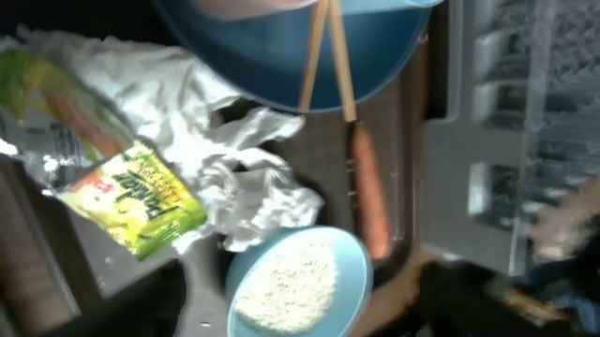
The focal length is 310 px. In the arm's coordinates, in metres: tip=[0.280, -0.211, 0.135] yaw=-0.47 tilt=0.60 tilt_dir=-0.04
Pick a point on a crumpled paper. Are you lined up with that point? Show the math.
Crumpled paper: at (234, 178)
Spot straight below the gripper: (201, 184)
Error right in the picture ≈ 0.021 m
Error up in the picture ≈ 0.004 m
Picture right, in the arm's axes = (cos(yaw), sin(yaw)) = (cos(-0.47), sin(-0.47)) = (0.892, -0.453)
Picture up, in the arm's axes = (-sin(yaw), cos(yaw)) = (0.453, 0.892)
Move = error right × picture right + error up × picture up = 0.021 × (0.892, -0.453) + 0.004 × (0.453, 0.892) = (0.021, -0.006) m
Target = tip + move = (0.280, -0.211) + (0.021, -0.006) = (0.301, -0.217) m
Length of the move = √(0.021² + (-0.006)²) = 0.022 m
Lined up (within 0.02 m)? 0.022 ≥ 0.02, so no
